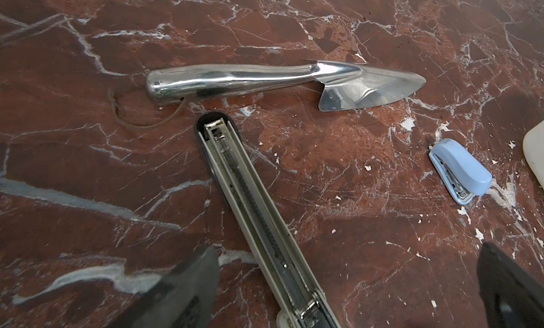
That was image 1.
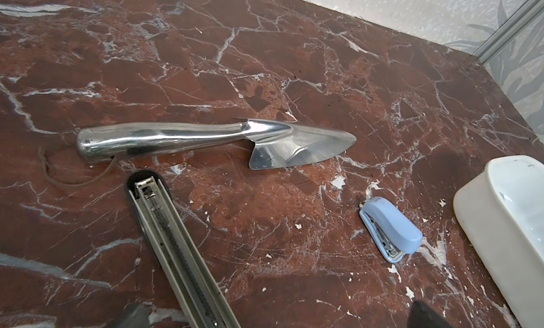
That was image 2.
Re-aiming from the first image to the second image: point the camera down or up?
Up.

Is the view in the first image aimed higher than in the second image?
No.

